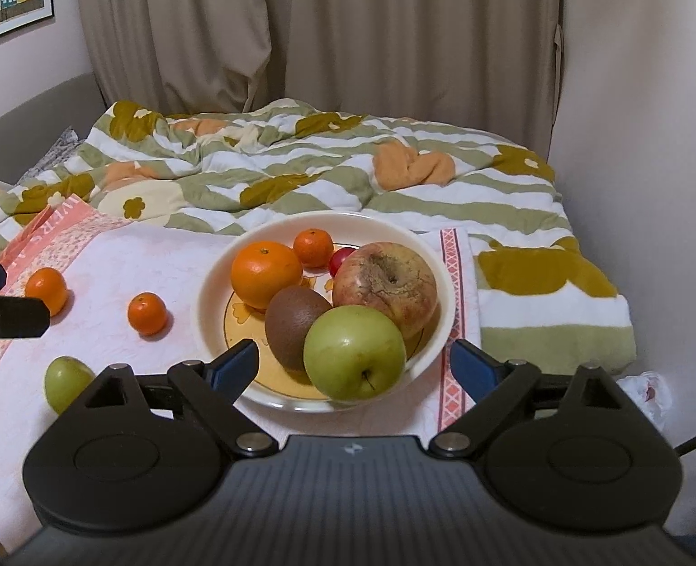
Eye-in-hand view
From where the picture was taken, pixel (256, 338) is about twenty-five centimetres away.
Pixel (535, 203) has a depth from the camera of sixty-eight centimetres.
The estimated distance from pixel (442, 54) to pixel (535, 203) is seventy-six centimetres.
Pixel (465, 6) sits eighty-six centimetres from the camera.
